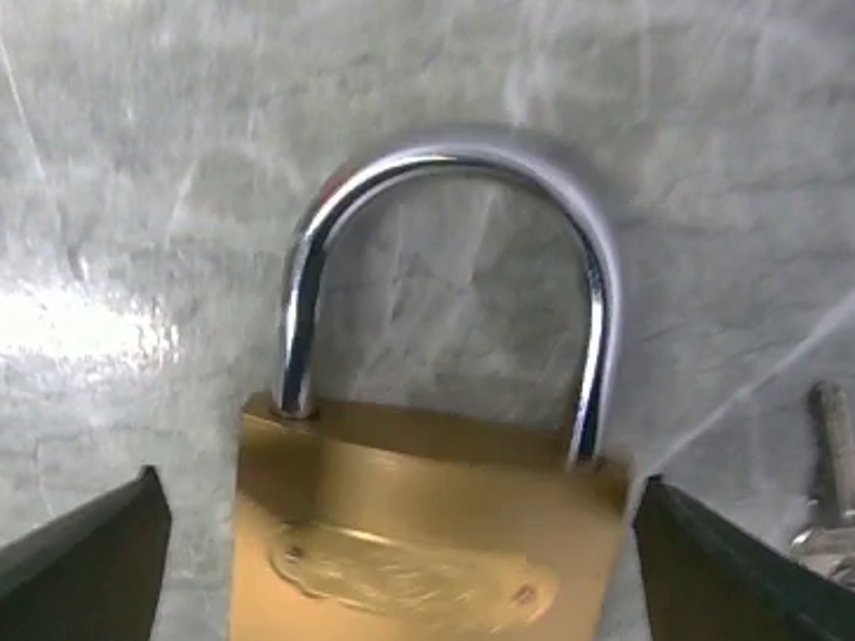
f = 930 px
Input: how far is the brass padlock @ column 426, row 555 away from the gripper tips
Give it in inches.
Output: 0.6
